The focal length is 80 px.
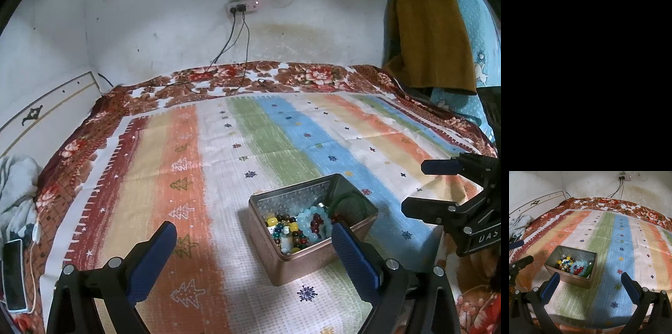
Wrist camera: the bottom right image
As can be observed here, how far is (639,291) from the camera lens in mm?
62

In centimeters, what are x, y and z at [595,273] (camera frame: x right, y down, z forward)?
(1.6, 6.9, 25.0)

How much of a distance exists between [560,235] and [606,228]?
281 millimetres

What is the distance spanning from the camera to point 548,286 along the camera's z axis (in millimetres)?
73

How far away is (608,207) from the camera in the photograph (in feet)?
2.437

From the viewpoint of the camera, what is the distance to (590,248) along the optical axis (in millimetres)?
332

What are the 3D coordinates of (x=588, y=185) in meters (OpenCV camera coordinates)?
(-0.039, -0.994, 0.830)

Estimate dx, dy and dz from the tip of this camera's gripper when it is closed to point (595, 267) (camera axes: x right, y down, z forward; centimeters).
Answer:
(1.2, 0.8, 9.1)

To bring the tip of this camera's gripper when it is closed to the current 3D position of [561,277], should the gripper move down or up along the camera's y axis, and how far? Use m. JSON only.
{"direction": "down", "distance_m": 0.039}

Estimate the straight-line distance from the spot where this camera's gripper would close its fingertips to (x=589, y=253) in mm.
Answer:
113

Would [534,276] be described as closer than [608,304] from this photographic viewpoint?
No

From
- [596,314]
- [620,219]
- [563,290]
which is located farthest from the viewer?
[620,219]

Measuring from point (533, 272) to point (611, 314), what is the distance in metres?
0.310

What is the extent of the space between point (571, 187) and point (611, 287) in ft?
4.667

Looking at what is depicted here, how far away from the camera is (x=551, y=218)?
0.609 m

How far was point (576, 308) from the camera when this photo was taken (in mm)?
169

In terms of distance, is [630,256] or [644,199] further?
[644,199]

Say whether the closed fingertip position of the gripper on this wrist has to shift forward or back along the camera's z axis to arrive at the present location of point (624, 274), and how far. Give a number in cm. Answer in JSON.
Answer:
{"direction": "back", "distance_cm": 2.9}

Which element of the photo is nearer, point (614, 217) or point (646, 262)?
point (646, 262)

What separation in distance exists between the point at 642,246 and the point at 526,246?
659 mm

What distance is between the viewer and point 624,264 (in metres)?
0.271

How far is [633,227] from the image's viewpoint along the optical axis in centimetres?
47.0

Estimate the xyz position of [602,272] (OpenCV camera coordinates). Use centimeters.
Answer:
(4.0, 6.6, 25.3)

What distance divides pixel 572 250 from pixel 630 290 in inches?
8.28

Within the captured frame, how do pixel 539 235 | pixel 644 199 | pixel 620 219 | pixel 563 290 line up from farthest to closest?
pixel 644 199 → pixel 620 219 → pixel 539 235 → pixel 563 290

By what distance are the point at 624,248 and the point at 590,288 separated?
0.752ft

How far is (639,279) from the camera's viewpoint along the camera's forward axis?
0.220 meters
